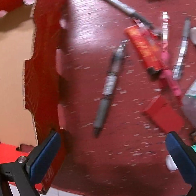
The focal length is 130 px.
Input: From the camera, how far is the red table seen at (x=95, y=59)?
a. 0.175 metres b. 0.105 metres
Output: a
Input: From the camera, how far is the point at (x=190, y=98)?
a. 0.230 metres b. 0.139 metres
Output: b
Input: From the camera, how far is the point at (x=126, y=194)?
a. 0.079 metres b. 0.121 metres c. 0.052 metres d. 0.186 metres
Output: d
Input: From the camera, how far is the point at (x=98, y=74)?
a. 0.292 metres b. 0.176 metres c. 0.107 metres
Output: b
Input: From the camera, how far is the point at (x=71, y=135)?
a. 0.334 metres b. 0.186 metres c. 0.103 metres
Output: b
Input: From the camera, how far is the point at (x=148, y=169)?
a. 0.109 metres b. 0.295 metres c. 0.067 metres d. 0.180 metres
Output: d
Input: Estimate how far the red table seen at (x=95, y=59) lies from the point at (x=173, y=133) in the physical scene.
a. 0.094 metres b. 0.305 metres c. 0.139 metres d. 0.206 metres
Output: c
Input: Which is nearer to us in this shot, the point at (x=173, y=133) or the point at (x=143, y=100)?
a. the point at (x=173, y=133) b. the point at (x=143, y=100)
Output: a
